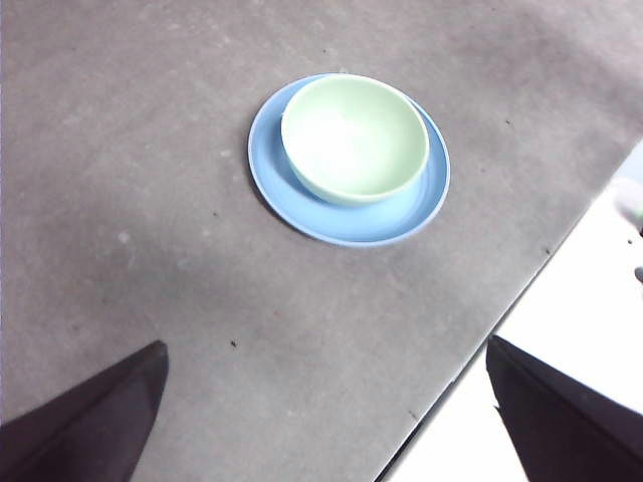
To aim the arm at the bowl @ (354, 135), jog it 2.6 cm right and 0.7 cm up.
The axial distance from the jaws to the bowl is 39.3 cm.
